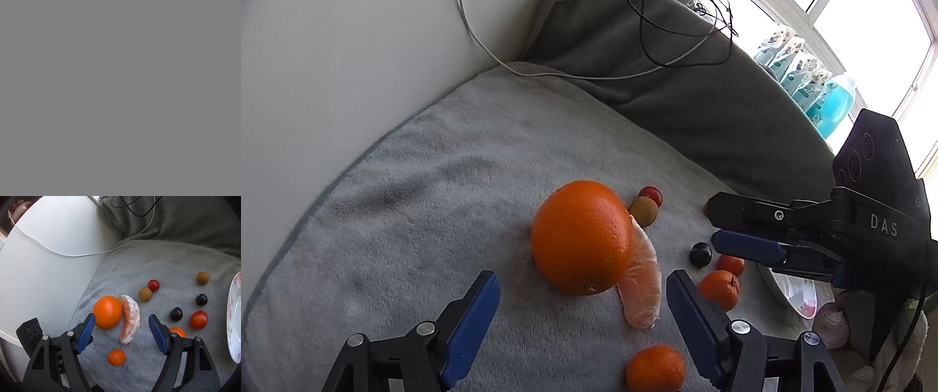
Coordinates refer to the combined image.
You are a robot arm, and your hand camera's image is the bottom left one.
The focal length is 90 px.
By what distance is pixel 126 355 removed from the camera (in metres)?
0.16

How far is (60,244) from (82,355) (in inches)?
13.78

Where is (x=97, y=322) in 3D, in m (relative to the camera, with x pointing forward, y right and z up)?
(0.179, -0.049, -0.066)

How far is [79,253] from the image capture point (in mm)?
282

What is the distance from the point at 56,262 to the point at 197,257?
0.40 meters

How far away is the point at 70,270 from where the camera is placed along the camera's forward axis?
0.28 m

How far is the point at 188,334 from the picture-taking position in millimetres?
117

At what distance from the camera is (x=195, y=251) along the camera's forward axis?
0.16 meters

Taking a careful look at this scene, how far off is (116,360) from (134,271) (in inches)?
8.55

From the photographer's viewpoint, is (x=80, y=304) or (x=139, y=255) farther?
(x=80, y=304)

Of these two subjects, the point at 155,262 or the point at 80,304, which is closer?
the point at 155,262

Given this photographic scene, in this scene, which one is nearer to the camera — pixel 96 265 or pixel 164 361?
pixel 164 361

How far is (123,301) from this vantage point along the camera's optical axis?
20.8 cm

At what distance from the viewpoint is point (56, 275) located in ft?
0.81

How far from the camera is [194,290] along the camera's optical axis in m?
0.14

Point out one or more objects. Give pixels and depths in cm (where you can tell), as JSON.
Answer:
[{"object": "floral white plate", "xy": [232, 316]}, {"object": "grey towel", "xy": [150, 264], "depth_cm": 22.4}, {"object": "large orange", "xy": [107, 312], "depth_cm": 17.8}, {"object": "peeled citrus segment", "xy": [130, 318], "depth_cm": 17.1}]

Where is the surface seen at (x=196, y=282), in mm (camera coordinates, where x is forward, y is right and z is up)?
(142, 154, 17)

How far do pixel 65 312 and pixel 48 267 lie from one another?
0.590ft
